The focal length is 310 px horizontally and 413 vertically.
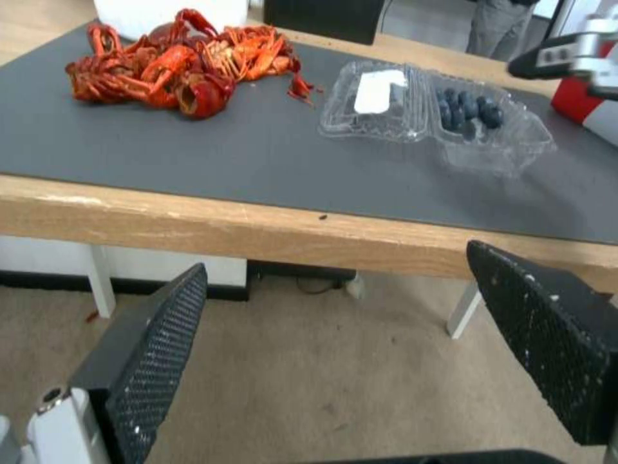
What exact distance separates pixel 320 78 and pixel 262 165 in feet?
0.706

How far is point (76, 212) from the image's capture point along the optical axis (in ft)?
0.601

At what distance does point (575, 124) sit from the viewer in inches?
19.67

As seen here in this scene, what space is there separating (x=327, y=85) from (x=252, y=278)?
0.907 metres

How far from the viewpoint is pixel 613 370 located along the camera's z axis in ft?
0.208

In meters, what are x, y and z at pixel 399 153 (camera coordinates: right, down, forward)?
(0.089, -0.063, 0.299)

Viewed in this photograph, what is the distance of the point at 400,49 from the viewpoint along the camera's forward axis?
2.206 ft

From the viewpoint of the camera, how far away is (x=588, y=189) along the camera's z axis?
0.325 meters

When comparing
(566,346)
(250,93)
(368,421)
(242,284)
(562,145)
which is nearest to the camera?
(566,346)

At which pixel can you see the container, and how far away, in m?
[483, 125], 0.363 m

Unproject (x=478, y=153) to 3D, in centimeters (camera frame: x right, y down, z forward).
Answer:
(15.9, -6.0, 28.6)

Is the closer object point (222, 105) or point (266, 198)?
point (266, 198)

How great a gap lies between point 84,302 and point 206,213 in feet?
3.656

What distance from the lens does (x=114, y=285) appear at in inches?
42.15

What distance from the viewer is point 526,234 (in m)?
0.241

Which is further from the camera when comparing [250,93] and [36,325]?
[36,325]

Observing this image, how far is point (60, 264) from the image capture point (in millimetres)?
1031

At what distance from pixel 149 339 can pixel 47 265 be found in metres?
1.255
